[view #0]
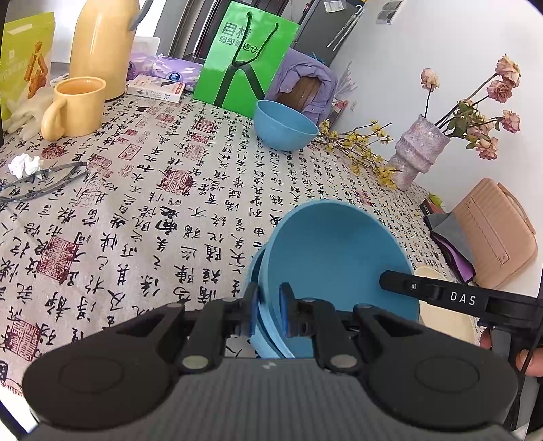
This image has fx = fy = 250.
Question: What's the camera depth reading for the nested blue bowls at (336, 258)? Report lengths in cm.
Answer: About 22.0 centimetres

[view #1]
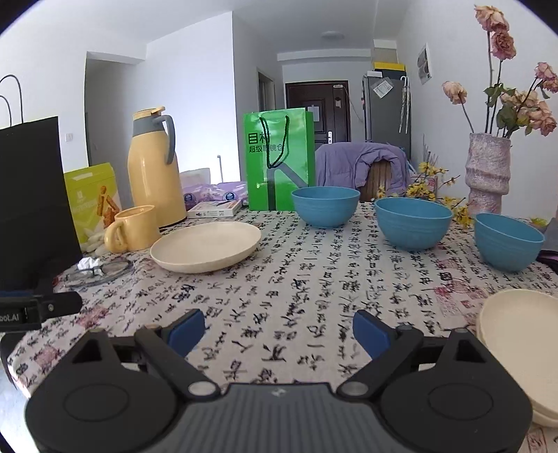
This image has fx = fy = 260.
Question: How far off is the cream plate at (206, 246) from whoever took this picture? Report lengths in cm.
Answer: About 47.0 centimetres

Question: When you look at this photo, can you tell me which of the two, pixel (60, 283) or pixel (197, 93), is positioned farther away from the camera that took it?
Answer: Pixel (197, 93)

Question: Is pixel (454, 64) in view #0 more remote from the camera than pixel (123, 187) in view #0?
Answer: Yep

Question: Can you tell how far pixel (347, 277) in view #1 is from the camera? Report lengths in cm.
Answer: About 33.8 centimetres

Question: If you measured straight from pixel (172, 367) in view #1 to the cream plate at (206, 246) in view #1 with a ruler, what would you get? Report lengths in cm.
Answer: About 42.3 centimetres

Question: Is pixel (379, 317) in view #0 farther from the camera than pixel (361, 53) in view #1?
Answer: Nope

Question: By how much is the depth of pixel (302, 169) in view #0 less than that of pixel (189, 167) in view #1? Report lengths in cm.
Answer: 240.1 centimetres

